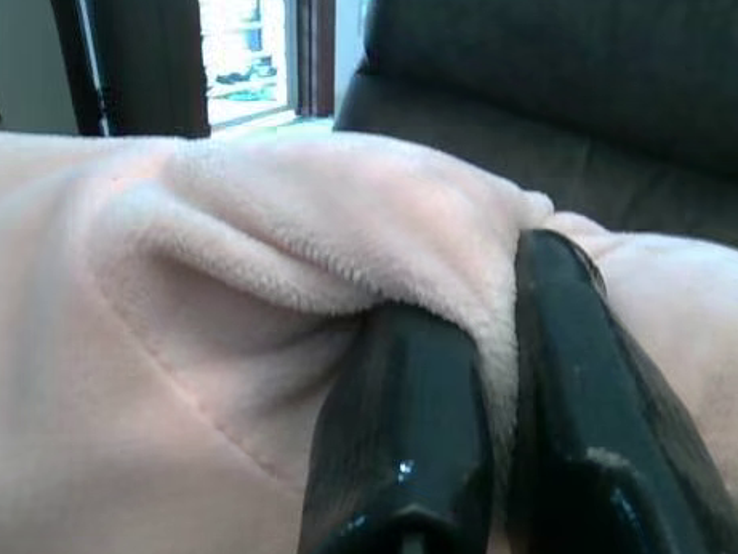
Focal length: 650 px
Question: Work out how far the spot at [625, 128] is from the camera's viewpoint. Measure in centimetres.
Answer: about 47.7 centimetres

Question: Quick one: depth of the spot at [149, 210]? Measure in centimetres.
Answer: about 7.8 centimetres

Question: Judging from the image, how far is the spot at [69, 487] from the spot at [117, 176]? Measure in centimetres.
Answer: about 4.1 centimetres

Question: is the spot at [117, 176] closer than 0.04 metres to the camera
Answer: no

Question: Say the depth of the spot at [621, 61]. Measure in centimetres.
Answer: about 45.5 centimetres

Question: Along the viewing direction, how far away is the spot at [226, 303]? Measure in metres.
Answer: about 0.077 metres

